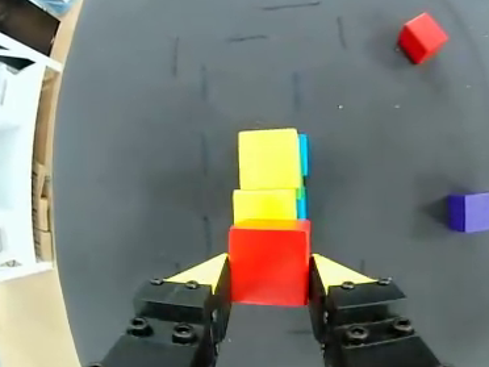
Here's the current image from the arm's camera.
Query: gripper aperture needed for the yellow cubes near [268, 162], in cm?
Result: 3.2 centimeters
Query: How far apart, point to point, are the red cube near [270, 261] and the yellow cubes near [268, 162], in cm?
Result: 5.4 centimeters
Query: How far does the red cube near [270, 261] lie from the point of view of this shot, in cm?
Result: 9.8 centimeters
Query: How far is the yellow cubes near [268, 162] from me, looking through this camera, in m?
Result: 0.139 meters
